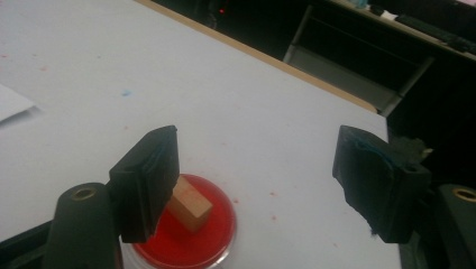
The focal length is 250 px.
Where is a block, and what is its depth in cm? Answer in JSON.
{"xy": [191, 209], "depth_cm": 15.5}
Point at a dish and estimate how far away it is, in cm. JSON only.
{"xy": [208, 234], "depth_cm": 17.0}
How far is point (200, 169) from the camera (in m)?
0.231
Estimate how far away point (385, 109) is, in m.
1.518
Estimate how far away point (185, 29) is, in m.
0.491
